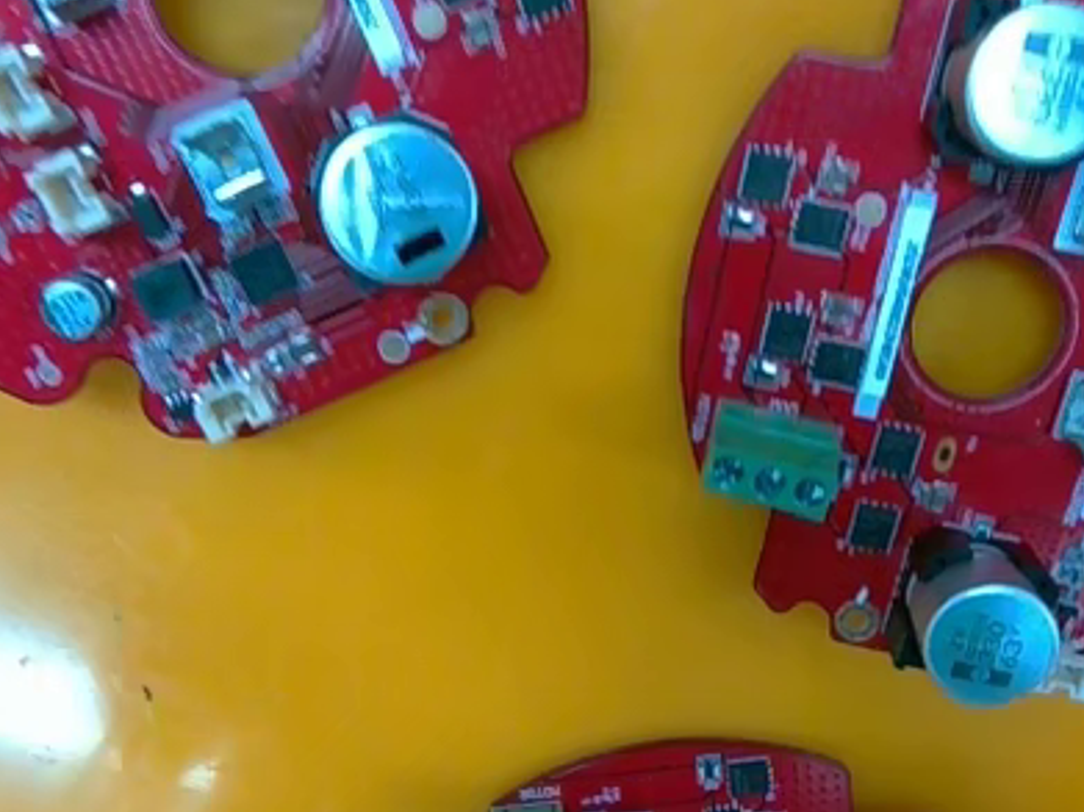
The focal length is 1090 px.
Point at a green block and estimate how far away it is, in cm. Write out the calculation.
Location: (783, 464)
Endpoints: (710, 443), (839, 478)
Apparent size = √((839 − 710)² + (478 − 443)²) = 134 px
Physical size ≈ 1.5 cm
Depth = focal length × physical size ÷ apparent size = 1090 × 1.5 ÷ 134 = 12.2 cm
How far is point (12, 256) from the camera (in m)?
0.120
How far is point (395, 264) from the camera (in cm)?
11.3
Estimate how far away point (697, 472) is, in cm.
14.6
